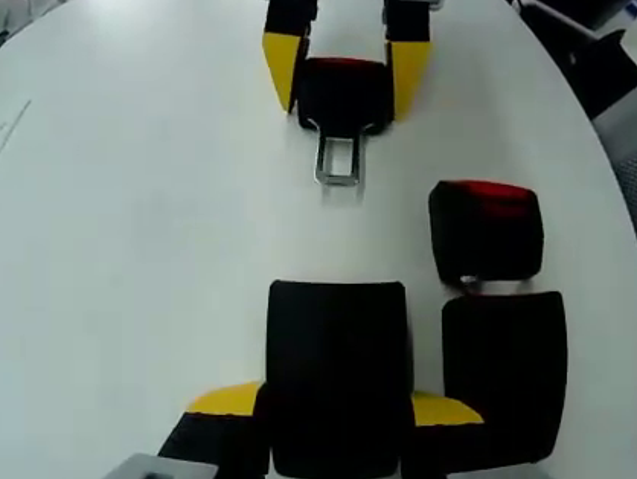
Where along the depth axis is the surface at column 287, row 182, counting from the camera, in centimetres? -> It's roughly 16 cm from the lens.
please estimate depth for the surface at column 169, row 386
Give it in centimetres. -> Maybe 12 cm.
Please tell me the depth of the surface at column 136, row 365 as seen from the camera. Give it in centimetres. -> About 13 cm.
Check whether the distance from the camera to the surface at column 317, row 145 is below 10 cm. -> Nope.
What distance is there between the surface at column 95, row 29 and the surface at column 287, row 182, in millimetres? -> Around 372 mm, point to point.
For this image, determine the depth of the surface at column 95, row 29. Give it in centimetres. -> The surface at column 95, row 29 sits about 27 cm away.
